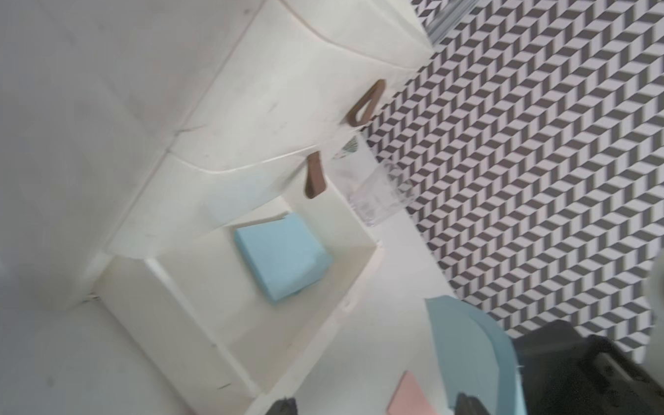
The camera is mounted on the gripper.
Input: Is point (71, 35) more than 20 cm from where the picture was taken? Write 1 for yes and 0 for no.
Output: 0
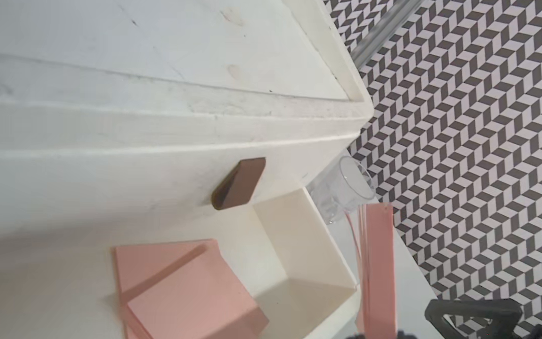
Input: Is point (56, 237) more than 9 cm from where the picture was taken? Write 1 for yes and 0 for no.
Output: 1
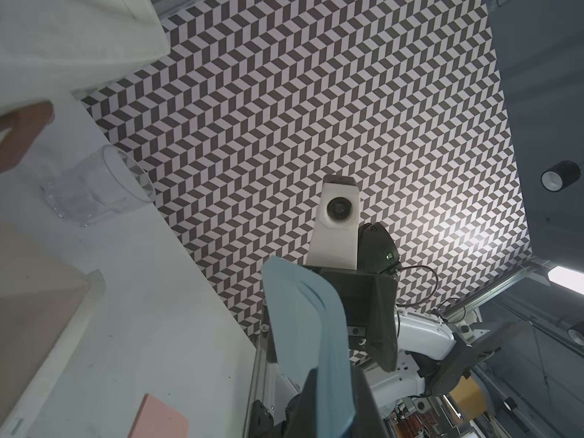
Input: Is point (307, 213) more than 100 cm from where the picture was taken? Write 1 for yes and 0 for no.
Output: 0
